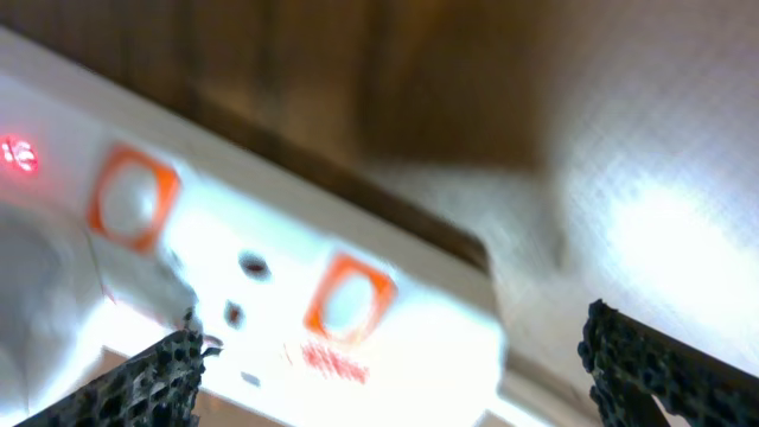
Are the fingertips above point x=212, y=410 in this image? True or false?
True.
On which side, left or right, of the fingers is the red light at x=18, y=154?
left
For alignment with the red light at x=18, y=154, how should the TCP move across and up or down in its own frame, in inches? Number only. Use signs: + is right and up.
(-3.0, 1.9)
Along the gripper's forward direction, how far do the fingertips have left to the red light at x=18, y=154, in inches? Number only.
0.3
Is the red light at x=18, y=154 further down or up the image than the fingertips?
Up.
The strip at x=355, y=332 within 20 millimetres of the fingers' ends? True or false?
True.
